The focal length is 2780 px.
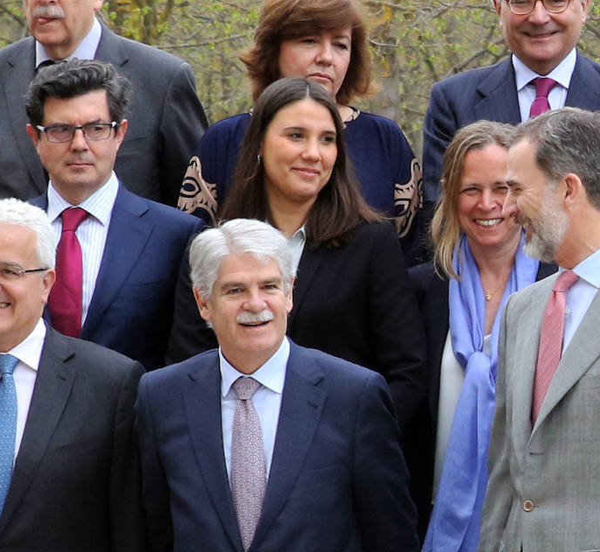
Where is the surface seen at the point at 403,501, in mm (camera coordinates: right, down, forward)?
(315, 689, 8461)

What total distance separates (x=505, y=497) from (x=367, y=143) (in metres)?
2.89

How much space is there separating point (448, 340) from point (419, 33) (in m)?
12.0

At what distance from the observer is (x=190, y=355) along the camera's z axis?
31.3 feet

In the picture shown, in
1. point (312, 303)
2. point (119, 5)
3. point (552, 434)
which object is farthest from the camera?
point (119, 5)

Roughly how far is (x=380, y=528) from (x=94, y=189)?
2.31 meters

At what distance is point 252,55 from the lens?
11.1m

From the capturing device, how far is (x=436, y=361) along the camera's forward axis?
10.0 metres

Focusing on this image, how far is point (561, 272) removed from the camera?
809 cm

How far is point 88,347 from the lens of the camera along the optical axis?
892cm

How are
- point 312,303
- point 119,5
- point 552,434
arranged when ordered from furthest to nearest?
point 119,5 → point 312,303 → point 552,434

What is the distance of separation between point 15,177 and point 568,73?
224cm

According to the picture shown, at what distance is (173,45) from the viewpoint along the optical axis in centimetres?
2306

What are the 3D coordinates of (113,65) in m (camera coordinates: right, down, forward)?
(-0.77, -0.87, 11.44)

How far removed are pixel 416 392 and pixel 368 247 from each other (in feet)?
1.76

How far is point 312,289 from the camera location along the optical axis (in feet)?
31.6

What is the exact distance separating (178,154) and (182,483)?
11.0 ft

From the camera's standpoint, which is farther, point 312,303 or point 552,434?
point 312,303

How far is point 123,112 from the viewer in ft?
34.0

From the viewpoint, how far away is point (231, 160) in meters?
10.6

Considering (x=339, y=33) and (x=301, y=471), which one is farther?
(x=339, y=33)

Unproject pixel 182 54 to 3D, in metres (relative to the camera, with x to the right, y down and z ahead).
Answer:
(-1.04, -1.96, 24.52)

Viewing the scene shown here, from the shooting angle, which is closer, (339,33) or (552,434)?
(552,434)
